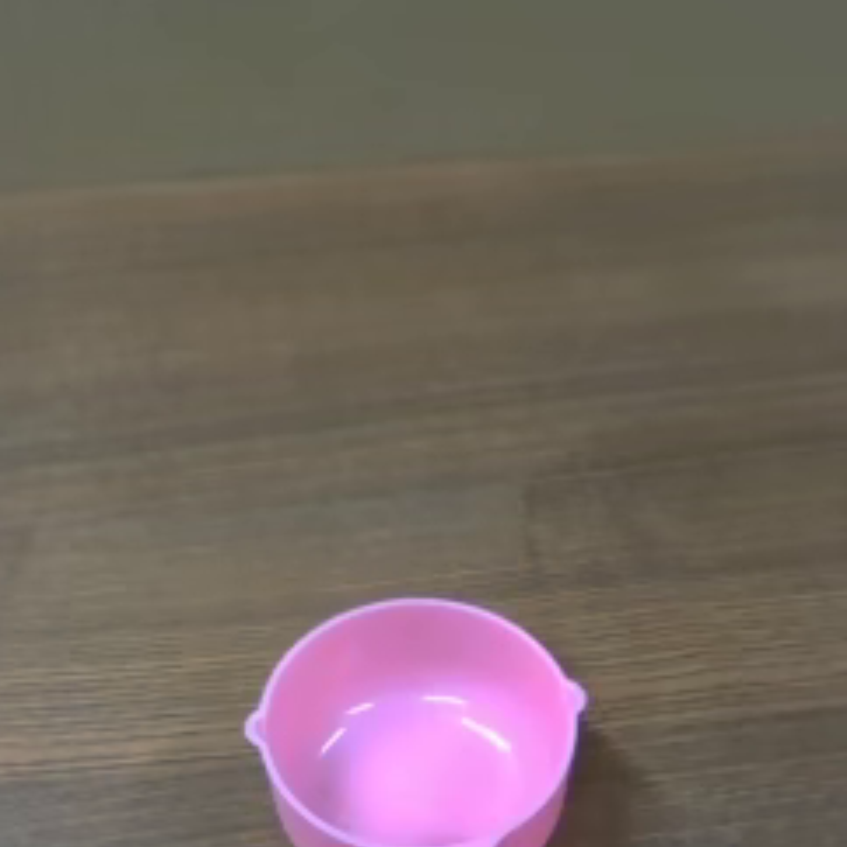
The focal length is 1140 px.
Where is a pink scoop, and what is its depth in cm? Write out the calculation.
Position in the image: (411, 729)
Edge pixels: (272, 675), (554, 823)
Apparent size = √((554 − 272)² + (823 − 675)²) = 318 px
Physical size ≈ 7.5 cm
Depth = focal length × physical size ÷ apparent size = 1140 × 7.5 ÷ 318 = 26.9 cm
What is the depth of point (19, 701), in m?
0.310
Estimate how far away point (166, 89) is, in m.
0.589
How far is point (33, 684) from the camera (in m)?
0.314
